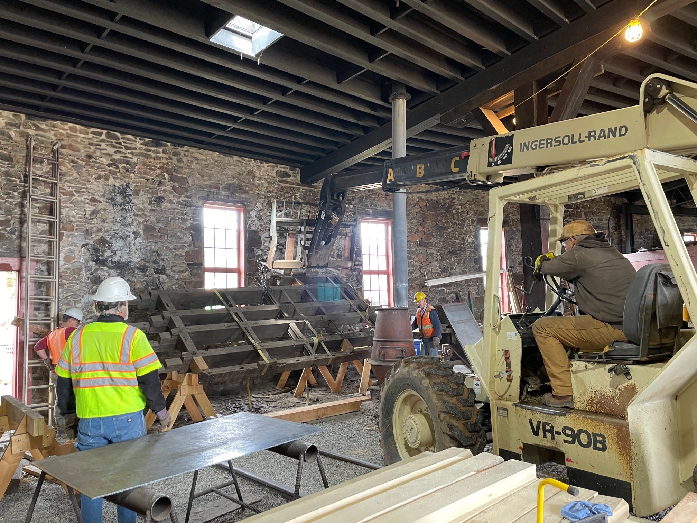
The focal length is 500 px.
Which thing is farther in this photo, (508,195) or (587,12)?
(587,12)

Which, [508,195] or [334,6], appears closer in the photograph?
[508,195]

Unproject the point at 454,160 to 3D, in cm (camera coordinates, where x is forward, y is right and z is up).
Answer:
(543, 115, 109)

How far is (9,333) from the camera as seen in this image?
7.32m

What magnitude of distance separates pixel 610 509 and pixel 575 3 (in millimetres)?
5797

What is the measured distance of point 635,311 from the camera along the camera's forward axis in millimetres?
2754

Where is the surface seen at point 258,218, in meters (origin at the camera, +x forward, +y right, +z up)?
(10.03, -1.81, 0.86)

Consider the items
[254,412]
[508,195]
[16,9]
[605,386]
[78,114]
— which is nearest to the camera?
[605,386]

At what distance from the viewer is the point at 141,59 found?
6582 millimetres

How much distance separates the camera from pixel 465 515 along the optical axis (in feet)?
4.92

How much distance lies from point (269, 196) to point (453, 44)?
5.11 meters

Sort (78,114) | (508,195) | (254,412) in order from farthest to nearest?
(78,114) > (254,412) > (508,195)

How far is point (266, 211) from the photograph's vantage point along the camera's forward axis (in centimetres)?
1015

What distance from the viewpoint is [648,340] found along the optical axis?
2.70m

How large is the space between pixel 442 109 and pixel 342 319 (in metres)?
3.71

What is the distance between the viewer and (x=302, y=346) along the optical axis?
7.41m

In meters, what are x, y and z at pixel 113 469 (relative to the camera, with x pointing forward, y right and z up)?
(2.65, -1.25, -1.10)

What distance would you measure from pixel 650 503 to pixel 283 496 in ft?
8.53

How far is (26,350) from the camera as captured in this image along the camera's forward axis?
23.0 feet

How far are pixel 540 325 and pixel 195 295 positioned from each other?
587cm

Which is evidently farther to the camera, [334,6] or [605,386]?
[334,6]

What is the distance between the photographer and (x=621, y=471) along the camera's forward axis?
2.65 meters

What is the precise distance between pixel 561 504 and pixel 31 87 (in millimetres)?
8009
